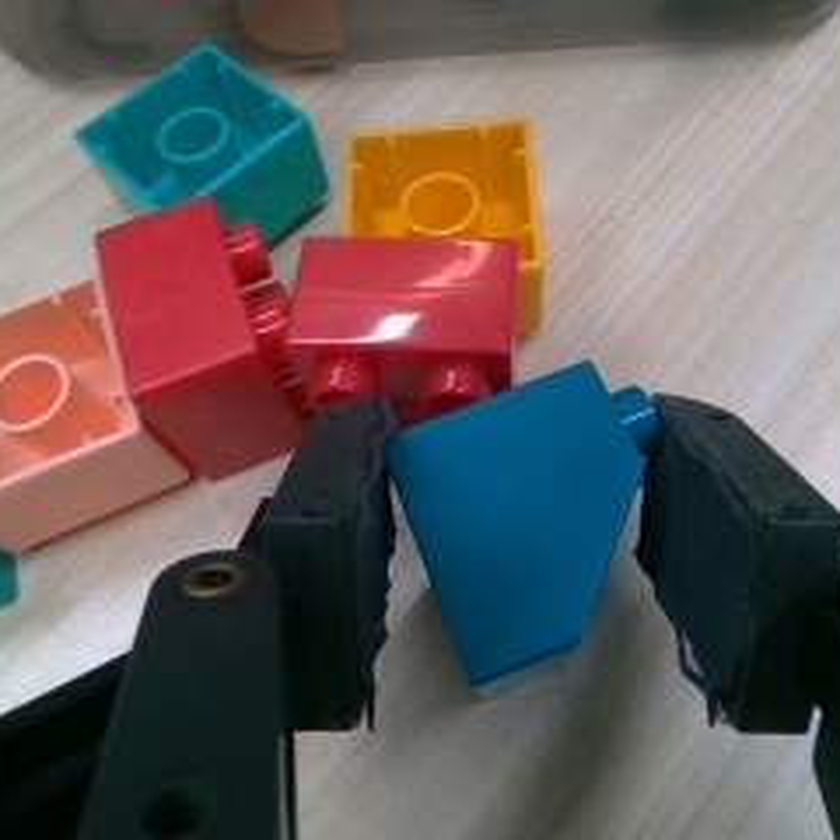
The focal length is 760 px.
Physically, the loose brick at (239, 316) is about 1.7 inches in length.
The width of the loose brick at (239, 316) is 0.9 inches.
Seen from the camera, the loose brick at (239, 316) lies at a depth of 4.3 inches.
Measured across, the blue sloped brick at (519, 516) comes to 1.0 inches.
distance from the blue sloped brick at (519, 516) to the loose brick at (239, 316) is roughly 2.0 inches
